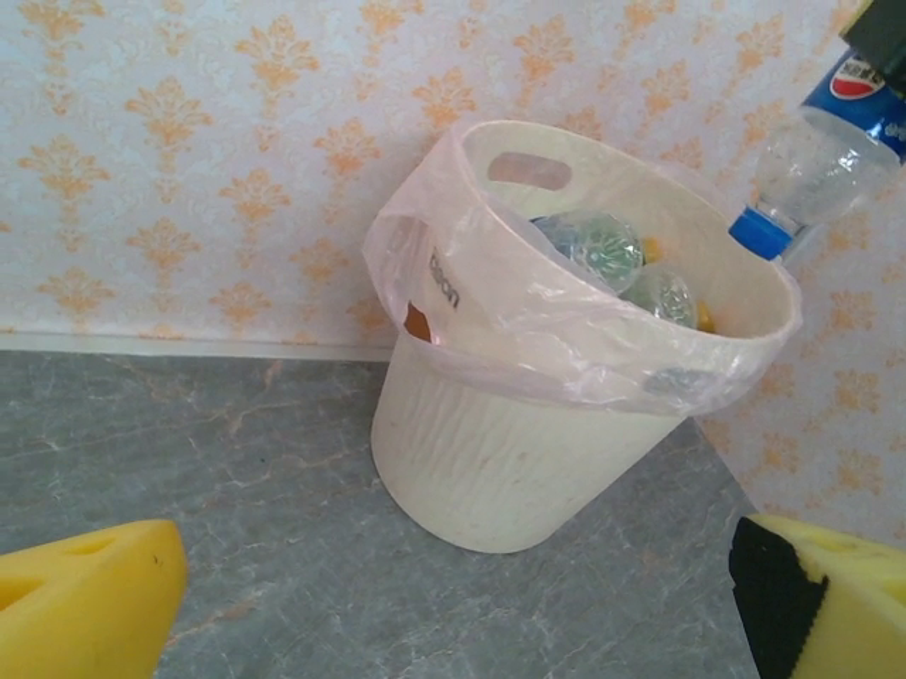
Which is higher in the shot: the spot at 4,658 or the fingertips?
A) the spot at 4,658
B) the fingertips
B)
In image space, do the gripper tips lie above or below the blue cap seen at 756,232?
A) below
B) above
A)
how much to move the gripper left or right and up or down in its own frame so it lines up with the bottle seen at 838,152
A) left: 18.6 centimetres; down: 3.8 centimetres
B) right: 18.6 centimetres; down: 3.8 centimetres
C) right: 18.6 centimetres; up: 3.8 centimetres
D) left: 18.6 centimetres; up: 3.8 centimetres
C)
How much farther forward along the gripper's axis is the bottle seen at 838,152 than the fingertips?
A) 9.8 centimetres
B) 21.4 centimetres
B)
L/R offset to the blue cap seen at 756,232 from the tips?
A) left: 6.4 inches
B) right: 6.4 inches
B)
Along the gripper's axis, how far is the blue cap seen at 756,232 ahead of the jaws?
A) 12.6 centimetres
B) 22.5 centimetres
B)
